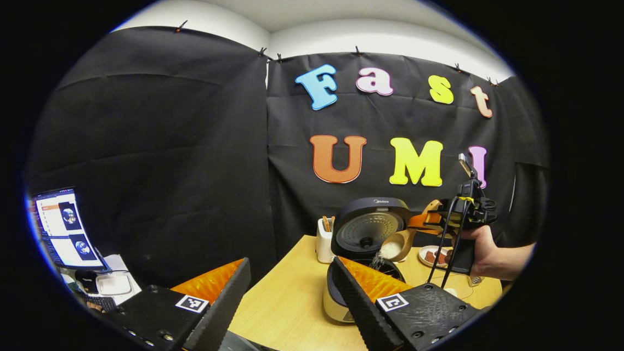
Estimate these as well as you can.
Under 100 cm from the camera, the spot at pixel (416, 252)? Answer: Yes.
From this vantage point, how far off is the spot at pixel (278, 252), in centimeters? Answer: Roughly 105.9 cm.
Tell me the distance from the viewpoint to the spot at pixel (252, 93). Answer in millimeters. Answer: Roughly 867 mm.
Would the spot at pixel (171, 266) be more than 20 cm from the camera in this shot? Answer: Yes.
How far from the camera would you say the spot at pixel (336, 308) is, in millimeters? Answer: Roughly 300 mm.
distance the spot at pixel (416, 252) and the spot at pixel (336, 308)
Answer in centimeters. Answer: Roughly 59.6 cm.
